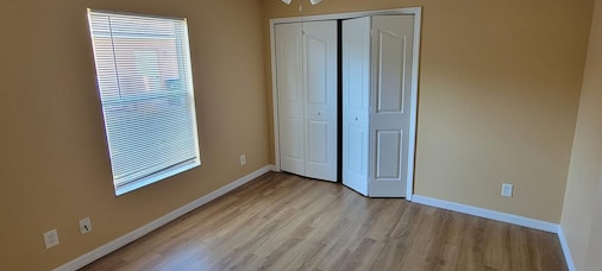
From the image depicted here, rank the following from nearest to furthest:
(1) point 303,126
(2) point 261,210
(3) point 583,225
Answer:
(3) point 583,225
(2) point 261,210
(1) point 303,126

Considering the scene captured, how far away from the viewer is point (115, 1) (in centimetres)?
246

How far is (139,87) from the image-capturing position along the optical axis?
2.73 m

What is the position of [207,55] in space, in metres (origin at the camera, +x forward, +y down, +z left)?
(3.26, -0.83, 0.95)

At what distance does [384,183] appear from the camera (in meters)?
3.46

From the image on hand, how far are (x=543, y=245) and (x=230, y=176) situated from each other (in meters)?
3.08

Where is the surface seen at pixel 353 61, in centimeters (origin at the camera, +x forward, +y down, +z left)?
(336, -80, -57)

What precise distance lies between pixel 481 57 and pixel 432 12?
23.8 inches

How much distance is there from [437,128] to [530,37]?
1.08 metres

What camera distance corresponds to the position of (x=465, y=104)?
9.40 ft

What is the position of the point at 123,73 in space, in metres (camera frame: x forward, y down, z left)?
(2.59, -0.51, 1.42)

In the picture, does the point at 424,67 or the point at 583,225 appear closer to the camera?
the point at 583,225

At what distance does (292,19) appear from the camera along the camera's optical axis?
370 cm

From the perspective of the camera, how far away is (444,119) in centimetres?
301

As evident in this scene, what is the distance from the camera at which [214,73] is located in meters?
3.37

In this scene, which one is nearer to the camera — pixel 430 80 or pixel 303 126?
pixel 430 80

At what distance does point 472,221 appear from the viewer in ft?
9.67

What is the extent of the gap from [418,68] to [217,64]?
6.79 ft

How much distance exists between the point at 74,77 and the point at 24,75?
279 millimetres

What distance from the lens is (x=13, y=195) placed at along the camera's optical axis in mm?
2106

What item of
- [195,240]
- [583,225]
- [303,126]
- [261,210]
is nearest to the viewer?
[583,225]

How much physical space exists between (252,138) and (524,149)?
2.89 meters
